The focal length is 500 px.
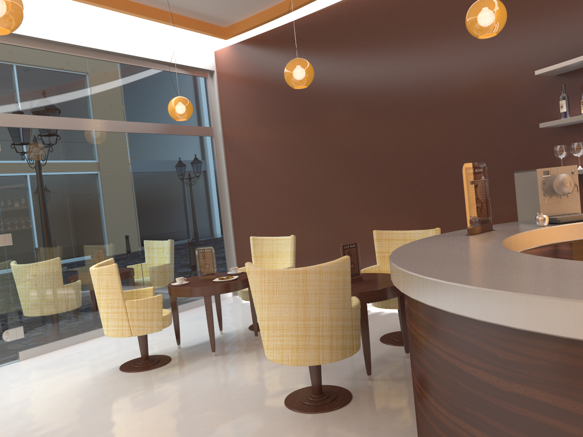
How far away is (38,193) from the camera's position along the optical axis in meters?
5.63

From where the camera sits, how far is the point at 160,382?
4.24 metres

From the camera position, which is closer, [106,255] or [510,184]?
[510,184]

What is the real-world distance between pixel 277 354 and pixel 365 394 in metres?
0.74

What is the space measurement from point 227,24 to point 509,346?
6.75 meters

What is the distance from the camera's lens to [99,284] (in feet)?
14.6

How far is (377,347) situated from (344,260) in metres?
1.70

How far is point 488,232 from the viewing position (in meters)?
2.95

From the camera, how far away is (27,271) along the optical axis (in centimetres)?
548

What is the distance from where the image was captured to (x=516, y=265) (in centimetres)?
177

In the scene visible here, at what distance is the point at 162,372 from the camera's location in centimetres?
448

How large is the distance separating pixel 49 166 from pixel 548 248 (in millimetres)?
5125

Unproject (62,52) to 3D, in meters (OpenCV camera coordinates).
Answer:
(-2.69, -1.95, 5.93)

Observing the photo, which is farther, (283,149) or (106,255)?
(283,149)

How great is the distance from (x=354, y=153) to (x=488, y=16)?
9.15 feet

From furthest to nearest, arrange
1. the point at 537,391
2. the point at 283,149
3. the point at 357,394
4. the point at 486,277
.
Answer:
the point at 283,149 → the point at 357,394 → the point at 486,277 → the point at 537,391

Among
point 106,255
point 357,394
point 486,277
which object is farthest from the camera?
point 106,255

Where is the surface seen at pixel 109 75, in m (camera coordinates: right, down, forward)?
(-2.32, -1.81, 6.41)

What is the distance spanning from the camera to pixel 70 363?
5090 mm

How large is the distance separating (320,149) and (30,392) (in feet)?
14.0

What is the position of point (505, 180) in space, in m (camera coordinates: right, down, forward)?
(2.08, -0.37, 4.92)

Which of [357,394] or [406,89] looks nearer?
[357,394]

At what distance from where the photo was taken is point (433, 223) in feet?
18.5
